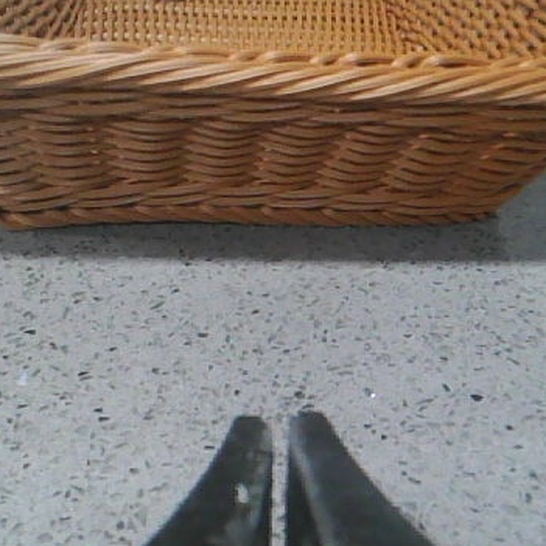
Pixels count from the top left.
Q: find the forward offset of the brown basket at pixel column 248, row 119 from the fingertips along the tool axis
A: 10.7 cm
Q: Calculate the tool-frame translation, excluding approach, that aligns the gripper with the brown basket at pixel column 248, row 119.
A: 0.6 cm left, 4.3 cm up
